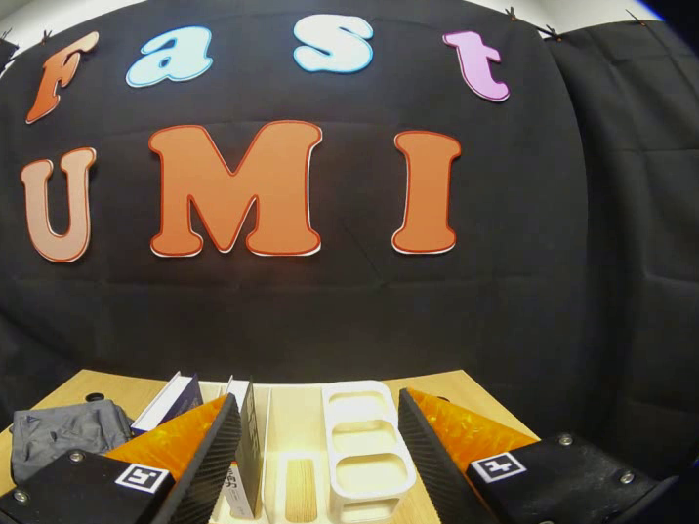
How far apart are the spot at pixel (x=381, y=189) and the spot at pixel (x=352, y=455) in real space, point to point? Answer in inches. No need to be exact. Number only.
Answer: 22
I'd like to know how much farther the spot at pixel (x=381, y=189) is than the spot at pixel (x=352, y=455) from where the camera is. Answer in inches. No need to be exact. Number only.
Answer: 13
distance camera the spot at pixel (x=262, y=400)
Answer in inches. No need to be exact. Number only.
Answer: 18
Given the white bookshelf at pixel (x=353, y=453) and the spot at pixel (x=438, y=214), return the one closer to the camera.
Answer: white bookshelf at pixel (x=353, y=453)
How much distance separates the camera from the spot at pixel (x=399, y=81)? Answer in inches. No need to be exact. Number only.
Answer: 24
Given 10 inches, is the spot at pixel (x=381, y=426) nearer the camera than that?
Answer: nope
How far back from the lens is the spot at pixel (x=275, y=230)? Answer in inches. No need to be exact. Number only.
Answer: 25
